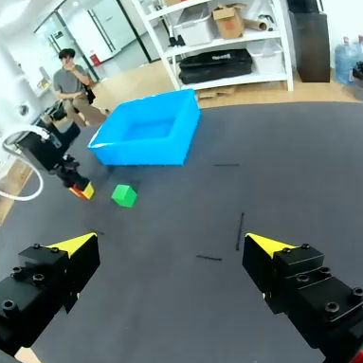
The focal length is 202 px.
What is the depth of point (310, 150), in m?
0.292
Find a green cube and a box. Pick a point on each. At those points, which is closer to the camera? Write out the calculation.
Green cube: at (124, 195), depth ≈ 35.0 cm
Box: at (139, 153), depth ≈ 39.1 cm
Compare the depths: 35.0 < 39.1
Answer: green cube
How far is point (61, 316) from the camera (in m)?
0.246
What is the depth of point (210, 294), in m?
0.216
